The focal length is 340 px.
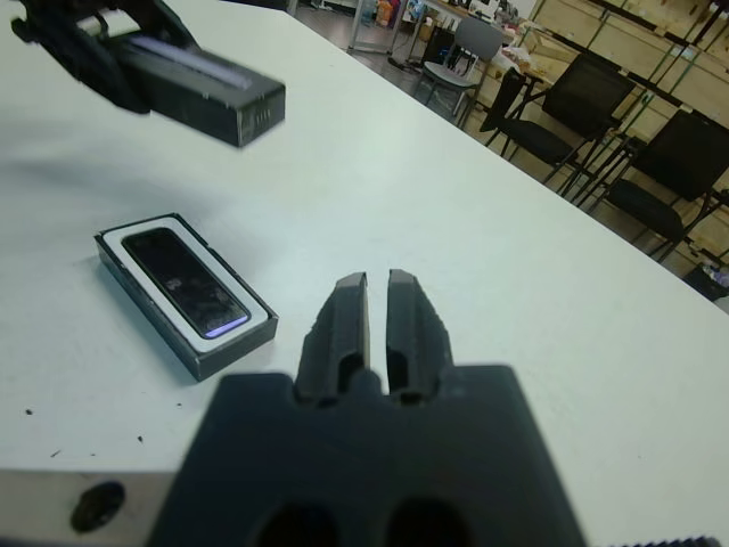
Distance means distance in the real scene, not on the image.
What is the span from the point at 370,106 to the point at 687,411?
578 millimetres

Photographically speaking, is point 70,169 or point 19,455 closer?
point 19,455

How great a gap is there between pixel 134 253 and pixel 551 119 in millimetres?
2729

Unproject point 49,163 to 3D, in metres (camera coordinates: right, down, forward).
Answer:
(-0.238, -0.094, 0.239)

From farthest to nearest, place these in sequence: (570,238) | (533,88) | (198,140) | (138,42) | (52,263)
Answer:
(533,88) > (570,238) > (198,140) > (138,42) > (52,263)

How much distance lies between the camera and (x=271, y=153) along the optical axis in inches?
13.92

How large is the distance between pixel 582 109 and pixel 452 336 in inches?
99.29

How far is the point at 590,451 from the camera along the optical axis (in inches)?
9.13

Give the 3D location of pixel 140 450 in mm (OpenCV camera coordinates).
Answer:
(-103, 69, 146)

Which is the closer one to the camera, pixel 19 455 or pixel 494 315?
pixel 19 455

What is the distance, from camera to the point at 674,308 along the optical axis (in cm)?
43.7

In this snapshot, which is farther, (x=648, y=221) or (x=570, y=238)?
(x=648, y=221)

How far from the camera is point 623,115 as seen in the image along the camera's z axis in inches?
81.47

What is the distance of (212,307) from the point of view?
7.25 inches

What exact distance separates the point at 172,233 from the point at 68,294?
0.204 feet

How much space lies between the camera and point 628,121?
2.054 m

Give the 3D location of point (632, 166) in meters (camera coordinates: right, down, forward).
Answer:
(1.583, -0.775, 2.066)

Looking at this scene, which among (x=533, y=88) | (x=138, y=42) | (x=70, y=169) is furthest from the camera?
(x=533, y=88)

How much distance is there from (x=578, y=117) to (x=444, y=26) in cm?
204.0

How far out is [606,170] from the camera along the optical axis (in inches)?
84.84

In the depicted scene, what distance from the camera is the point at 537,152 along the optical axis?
1.981 meters

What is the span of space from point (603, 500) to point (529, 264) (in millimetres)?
237

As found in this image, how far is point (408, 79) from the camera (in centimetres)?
340.1
